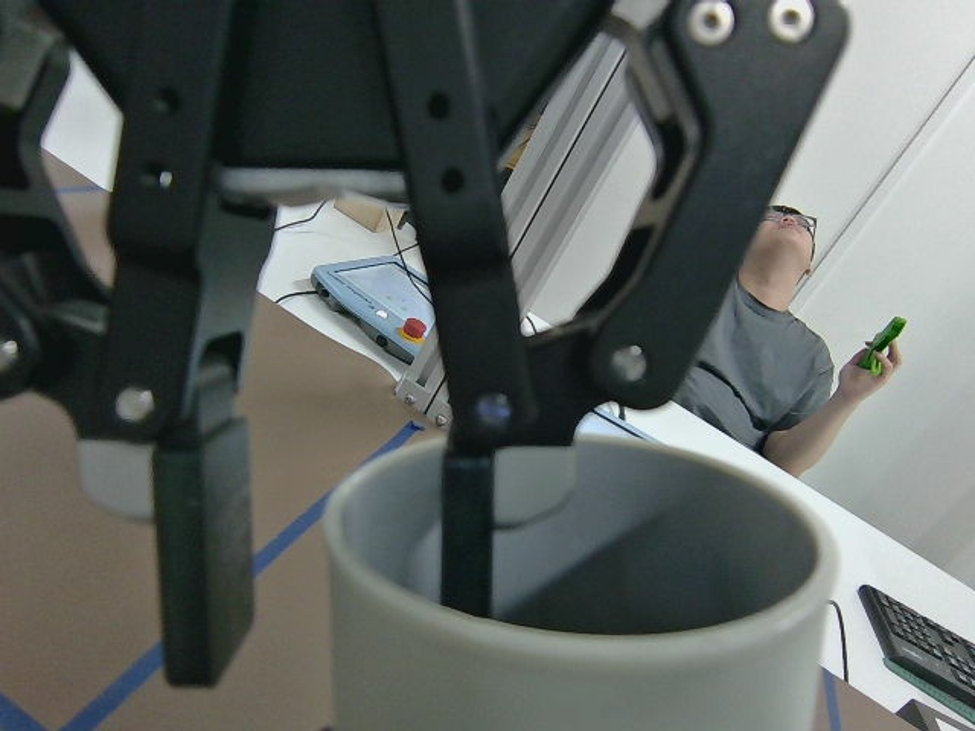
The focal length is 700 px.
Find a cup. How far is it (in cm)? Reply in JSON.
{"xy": [661, 597], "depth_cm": 15.3}
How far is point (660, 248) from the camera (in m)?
0.10
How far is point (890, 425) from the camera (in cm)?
233.7
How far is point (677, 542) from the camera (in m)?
0.15
